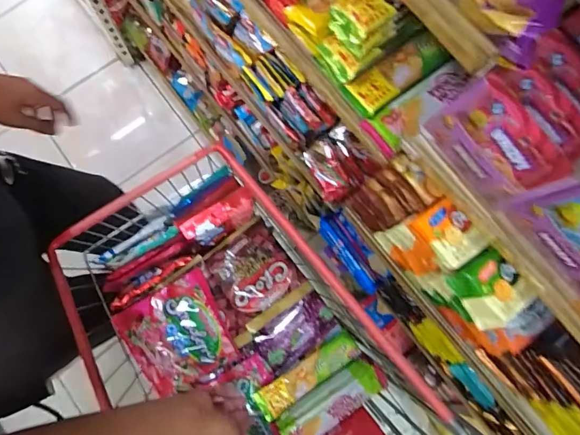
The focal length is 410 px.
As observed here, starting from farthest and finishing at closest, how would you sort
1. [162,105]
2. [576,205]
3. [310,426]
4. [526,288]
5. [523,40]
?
[162,105], [310,426], [526,288], [576,205], [523,40]

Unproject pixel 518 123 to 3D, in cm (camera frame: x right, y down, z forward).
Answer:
(19.9, -8.2, 37.5)

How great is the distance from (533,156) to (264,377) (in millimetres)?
541

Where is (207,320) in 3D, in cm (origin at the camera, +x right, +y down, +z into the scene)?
(-14.3, 17.8, 69.7)

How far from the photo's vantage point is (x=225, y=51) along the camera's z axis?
0.727 metres

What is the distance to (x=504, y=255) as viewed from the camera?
0.446 metres

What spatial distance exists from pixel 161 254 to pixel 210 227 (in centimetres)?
13.0

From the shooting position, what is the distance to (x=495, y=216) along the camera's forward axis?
1.380ft

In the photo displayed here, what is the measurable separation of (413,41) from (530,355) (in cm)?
42.4

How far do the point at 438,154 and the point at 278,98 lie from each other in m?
0.364

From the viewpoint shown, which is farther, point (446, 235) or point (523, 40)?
point (446, 235)

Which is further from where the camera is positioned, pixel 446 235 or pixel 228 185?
pixel 228 185

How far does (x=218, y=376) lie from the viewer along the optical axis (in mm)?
707

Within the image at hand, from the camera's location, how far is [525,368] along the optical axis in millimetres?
561

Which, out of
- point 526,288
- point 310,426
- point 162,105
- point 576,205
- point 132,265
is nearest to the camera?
point 576,205

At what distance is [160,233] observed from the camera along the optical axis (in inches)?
30.04

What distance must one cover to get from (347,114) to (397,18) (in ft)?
0.386

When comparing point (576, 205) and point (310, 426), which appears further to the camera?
point (310, 426)

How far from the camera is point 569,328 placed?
441 mm

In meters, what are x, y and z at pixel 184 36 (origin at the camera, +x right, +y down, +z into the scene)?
(-0.256, -0.439, 0.975)

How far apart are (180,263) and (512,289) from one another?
499mm

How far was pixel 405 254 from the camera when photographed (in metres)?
0.567

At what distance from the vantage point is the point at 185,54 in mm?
1031
